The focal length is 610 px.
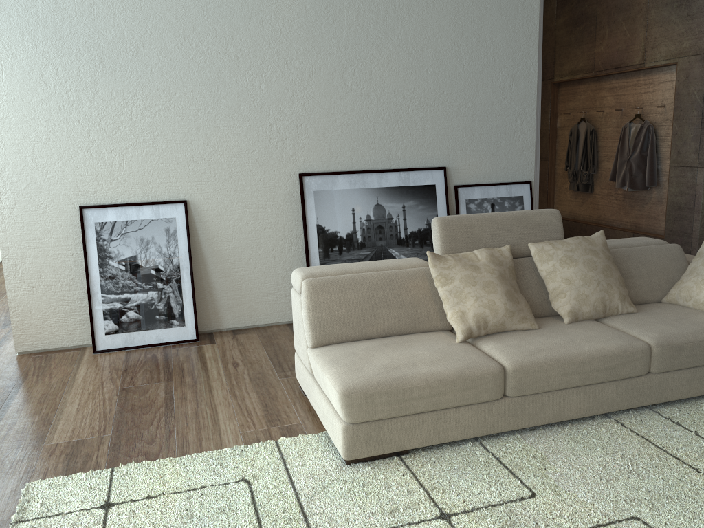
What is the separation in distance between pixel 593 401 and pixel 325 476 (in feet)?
4.35

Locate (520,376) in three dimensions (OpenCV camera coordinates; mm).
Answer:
(754, 502, 2724)

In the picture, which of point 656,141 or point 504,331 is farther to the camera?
point 656,141

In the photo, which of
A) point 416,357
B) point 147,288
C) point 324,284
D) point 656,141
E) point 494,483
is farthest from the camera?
point 656,141

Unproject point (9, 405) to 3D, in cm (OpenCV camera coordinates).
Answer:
(-187, 77, 334)

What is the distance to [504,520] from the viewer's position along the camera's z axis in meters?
2.17

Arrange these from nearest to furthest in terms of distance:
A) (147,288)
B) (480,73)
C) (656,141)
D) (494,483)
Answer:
(494,483)
(147,288)
(480,73)
(656,141)

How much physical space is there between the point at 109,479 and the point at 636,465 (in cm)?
219

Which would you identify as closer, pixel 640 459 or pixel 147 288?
pixel 640 459

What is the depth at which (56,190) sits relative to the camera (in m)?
4.04

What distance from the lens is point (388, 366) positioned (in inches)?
106

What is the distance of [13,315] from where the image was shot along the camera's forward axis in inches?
162

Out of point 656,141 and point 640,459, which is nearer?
point 640,459

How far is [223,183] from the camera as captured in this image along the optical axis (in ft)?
14.3

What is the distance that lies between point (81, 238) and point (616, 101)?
18.5 ft

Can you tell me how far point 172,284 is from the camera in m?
4.27

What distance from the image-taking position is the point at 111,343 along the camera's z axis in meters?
4.16

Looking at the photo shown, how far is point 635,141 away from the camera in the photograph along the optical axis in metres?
6.34

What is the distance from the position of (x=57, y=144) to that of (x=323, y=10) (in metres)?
2.03

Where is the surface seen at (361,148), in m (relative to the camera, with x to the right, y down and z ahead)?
(0.08, -0.87, 4.60)

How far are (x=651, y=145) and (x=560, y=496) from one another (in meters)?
4.92

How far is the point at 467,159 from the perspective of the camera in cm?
487

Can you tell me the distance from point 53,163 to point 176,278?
3.56ft
